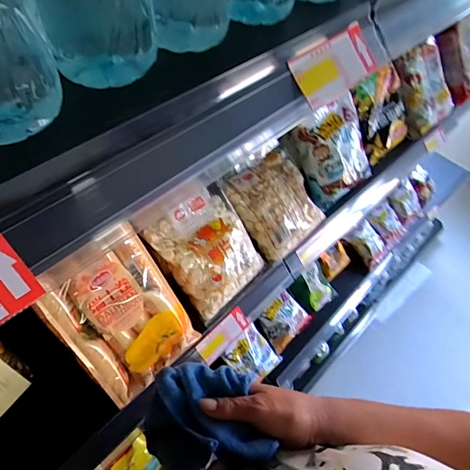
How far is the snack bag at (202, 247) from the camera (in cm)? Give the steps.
Edge pixels: (171, 204), (238, 293)
Actual size ≈ 17.0 cm
Size in the image = sqrt((238 - 171)^2 + (293 - 204)^2) = 111 px
Focal length ≈ 360 px
Depth = focal length * actual size / size in the image = 360 * 17.0 / 111 = 55.1 cm
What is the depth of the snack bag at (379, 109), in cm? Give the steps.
Edge pixels: (391, 63), (373, 167)
Actual size ≈ 23.2 cm
Size in the image = sqrt((391 - 373)^2 + (167 - 63)^2) = 106 px
Depth = focal length * actual size / size in the image = 360 * 23.2 / 106 = 78.8 cm
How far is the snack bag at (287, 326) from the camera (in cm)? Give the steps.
Edge pixels: (299, 304), (267, 339)
Actual size ≈ 14.7 cm
Size in the image = sqrt((299 - 267)^2 + (339 - 304)^2) = 47 px
Depth = focal length * actual size / size in the image = 360 * 14.7 / 47 = 112.6 cm
